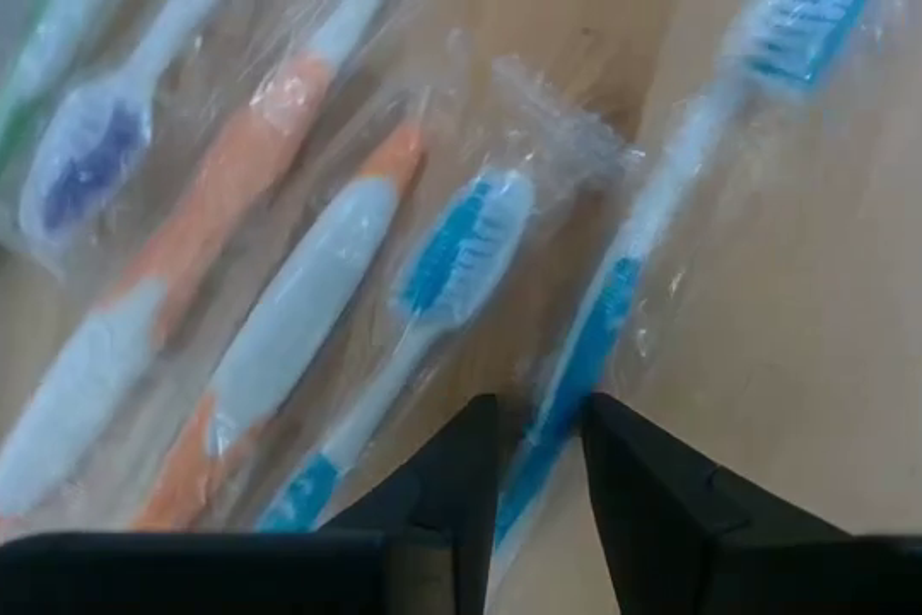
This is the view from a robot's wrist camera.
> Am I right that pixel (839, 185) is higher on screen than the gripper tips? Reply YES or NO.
YES.
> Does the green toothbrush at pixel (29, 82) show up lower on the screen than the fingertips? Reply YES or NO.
NO.
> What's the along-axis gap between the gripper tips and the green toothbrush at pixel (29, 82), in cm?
About 1.4cm.
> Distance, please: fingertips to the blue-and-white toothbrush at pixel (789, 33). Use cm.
8.3cm from the fingertips.
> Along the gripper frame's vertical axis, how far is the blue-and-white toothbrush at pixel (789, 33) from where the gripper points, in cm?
Go 6.9cm up.
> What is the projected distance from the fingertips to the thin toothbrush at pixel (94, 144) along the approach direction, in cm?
Something like 1.1cm.
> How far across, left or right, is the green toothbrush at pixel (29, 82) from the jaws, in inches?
3.9in left, more or less.
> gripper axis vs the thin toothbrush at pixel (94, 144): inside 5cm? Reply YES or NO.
NO
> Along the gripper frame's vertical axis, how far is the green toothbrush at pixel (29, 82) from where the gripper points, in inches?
You'd move 2.4in up.
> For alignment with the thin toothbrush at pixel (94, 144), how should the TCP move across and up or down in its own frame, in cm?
You'd move 8.6cm left and 5.0cm up.
